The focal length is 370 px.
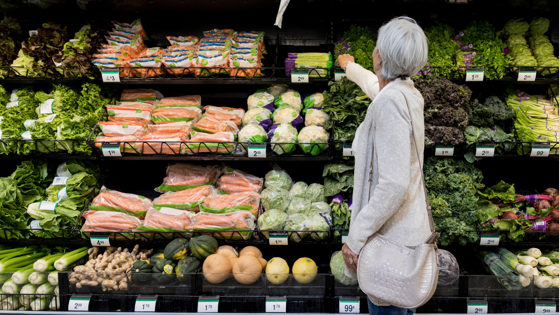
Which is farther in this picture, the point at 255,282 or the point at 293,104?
the point at 293,104

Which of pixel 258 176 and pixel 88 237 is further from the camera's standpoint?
pixel 258 176

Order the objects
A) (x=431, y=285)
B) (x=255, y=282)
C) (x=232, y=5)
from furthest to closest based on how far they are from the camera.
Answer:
(x=232, y=5)
(x=255, y=282)
(x=431, y=285)

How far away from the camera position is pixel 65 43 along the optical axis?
105 inches

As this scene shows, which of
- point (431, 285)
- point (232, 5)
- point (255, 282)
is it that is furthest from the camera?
point (232, 5)

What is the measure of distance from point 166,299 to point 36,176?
4.63ft

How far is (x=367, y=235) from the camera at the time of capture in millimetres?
1528

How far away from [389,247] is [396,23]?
0.92 m

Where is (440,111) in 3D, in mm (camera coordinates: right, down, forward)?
(1043, -297, 2369)

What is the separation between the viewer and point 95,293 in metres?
2.30

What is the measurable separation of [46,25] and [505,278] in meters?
3.63

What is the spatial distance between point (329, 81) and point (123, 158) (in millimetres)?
1499

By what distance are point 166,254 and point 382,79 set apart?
1.71 m

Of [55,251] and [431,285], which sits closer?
[431,285]

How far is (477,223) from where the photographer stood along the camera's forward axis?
7.98 feet

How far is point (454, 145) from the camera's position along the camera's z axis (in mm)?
2365

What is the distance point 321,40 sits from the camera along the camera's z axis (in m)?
2.94

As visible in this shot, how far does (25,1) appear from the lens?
2.58m

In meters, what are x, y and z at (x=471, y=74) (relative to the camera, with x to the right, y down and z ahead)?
(1.25, -0.54, 2.38)

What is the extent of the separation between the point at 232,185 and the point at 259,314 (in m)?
0.92

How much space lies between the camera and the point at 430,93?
2383 mm

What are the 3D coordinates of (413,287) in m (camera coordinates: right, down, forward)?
(0.54, 0.52, 1.47)

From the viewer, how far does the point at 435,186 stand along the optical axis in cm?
246
